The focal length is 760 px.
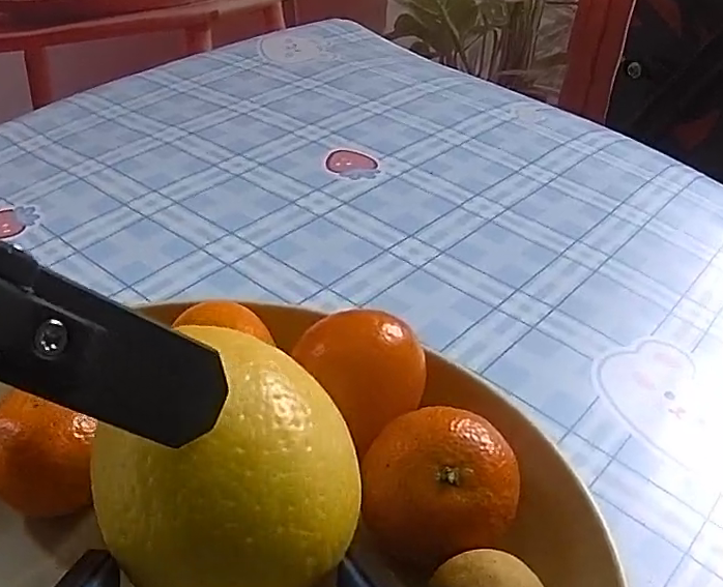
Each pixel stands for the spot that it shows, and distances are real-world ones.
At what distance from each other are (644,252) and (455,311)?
0.339 ft

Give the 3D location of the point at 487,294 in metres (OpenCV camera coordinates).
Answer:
(0.047, 0.000, 0.288)

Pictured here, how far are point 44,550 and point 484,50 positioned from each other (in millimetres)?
933

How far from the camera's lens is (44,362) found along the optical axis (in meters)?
0.103

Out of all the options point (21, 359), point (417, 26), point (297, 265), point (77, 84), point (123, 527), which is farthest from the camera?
point (417, 26)

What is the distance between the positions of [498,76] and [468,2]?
11.4cm

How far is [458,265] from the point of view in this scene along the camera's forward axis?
0.303 m

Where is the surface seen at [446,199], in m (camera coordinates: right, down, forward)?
(0.038, -0.042, 0.346)

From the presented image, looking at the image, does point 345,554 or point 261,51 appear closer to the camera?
point 345,554

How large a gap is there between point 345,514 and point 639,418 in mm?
141

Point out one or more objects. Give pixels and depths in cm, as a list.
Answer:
- lemon (230,480): 12.0 cm

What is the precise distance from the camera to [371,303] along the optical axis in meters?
0.278

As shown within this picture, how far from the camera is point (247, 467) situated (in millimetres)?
121

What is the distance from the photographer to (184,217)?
32.1 cm

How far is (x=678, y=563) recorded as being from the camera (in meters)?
0.194

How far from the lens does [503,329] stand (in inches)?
10.69

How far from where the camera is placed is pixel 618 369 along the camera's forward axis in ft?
0.849

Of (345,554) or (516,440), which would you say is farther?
(516,440)
